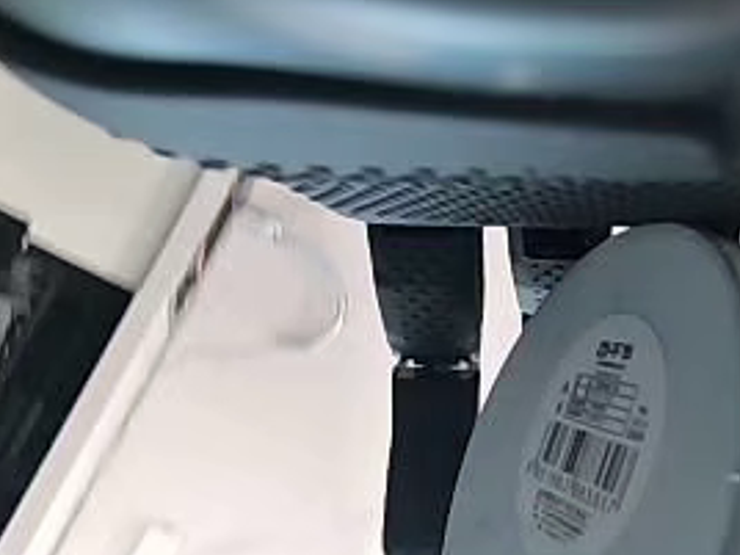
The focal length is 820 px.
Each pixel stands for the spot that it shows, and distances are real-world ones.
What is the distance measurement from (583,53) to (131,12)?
3.0 centimetres

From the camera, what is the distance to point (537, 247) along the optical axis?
13.5 centimetres

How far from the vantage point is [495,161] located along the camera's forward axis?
0.070m

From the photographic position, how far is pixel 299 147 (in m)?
0.075

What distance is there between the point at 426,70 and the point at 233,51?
13 mm

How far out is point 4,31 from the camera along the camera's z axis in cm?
7.0

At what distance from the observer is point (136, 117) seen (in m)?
0.075

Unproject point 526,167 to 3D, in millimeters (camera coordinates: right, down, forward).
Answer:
(13, -9, 69)

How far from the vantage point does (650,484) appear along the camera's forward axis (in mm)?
75

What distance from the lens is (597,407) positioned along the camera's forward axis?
0.091 m

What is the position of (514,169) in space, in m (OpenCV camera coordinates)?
(0.012, -0.009, 0.070)

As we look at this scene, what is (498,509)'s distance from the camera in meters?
0.103

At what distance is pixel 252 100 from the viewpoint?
69 mm

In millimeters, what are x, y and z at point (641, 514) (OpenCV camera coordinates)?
(26, 23, 74)
